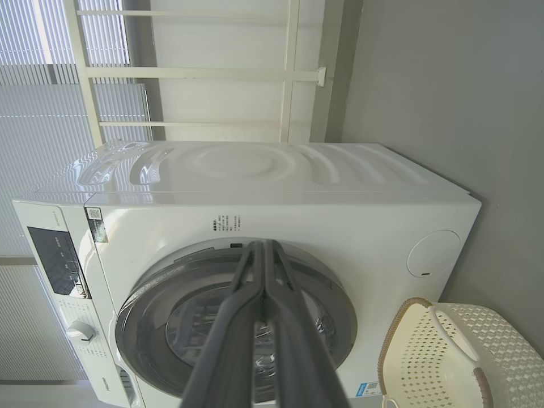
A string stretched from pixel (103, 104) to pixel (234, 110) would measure 19.8 inches.
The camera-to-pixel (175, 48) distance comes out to 38.7 inches.
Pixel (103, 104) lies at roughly 40.3 inches from the camera.
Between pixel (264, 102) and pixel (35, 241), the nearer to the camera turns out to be pixel (35, 241).
